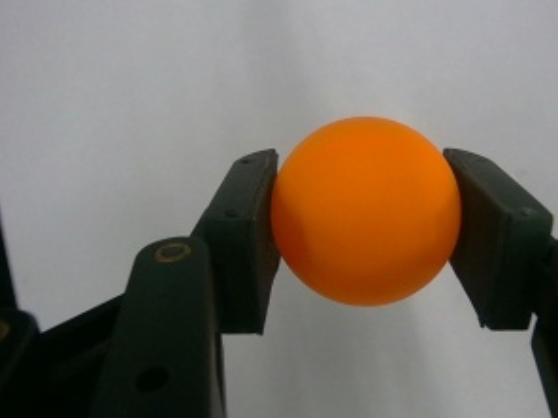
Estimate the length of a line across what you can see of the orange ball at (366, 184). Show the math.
Actual span: about 4.3 cm
Opposite edges: (366, 117), (366, 304)
Apparent span = 304 - 117 = 187 px
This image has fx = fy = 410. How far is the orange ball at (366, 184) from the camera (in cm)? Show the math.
Distance = focal length * actual span / apparent span = 410 * 4.3 / 187 = 9.4 cm
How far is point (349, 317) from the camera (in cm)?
18.4
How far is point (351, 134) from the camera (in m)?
0.094
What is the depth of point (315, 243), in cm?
8.8
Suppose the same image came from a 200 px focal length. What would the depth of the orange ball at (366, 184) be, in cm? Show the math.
Distance = focal length * actual span / apparent span = 200 * 4.3 / 187 = 4.6 cm
